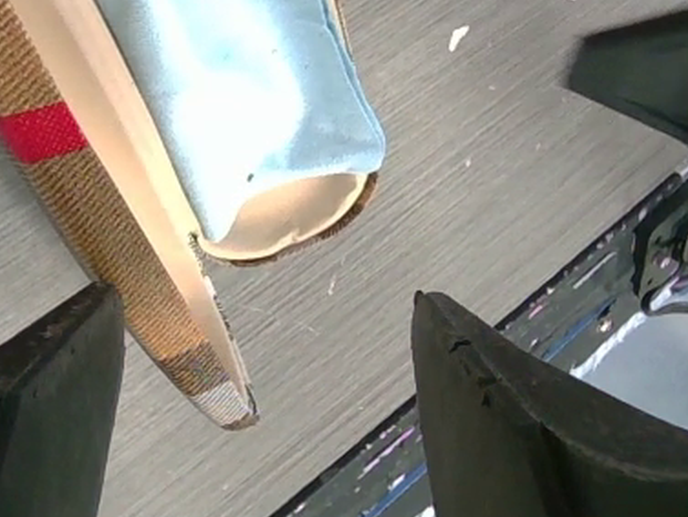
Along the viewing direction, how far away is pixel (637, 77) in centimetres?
17 cm

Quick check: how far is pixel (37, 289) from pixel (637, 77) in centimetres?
16 cm

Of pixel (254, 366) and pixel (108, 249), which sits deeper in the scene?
pixel (254, 366)

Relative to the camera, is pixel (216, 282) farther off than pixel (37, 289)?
yes

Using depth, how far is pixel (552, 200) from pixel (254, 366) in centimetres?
18 cm

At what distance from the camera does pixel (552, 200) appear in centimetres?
40 cm

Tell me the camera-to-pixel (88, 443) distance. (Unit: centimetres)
12 cm

